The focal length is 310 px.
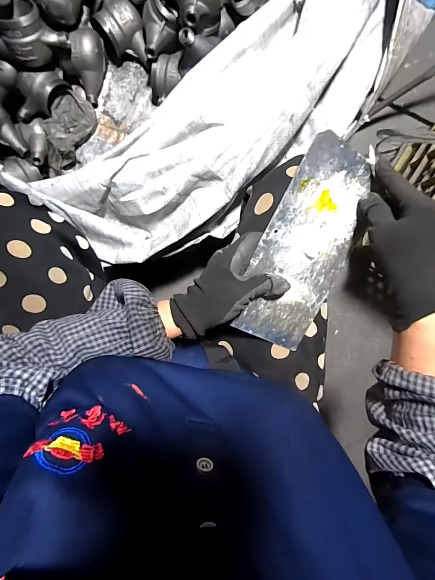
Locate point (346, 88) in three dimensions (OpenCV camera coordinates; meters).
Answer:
(0.238, -0.371, 0.562)

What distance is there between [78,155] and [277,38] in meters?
0.47

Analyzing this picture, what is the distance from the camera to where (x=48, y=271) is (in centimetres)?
42.2

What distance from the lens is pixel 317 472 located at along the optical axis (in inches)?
8.94

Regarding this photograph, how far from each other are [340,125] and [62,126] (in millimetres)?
572

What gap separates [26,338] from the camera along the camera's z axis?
292 mm

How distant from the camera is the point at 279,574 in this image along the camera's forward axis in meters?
0.17

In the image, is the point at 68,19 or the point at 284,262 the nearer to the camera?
the point at 284,262

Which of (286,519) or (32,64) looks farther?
(32,64)

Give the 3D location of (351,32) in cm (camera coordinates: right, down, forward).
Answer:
(19.6, -37.6, 44.7)

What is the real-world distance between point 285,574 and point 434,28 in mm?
1068

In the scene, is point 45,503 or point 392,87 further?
point 392,87

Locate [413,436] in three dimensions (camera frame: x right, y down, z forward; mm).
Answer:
(188, 141, 293)

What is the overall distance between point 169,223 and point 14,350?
13.46 inches

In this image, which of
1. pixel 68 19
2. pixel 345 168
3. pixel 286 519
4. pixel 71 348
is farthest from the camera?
pixel 68 19

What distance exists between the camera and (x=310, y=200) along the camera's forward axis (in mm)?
342

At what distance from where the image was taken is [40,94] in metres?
0.63

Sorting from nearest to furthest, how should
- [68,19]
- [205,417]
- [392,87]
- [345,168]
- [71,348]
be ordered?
[205,417], [71,348], [345,168], [68,19], [392,87]

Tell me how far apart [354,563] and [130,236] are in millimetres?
518

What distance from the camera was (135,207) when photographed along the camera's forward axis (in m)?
0.53

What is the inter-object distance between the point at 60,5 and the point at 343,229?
64.9cm

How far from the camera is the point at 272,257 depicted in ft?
1.15

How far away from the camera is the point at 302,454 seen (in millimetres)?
238
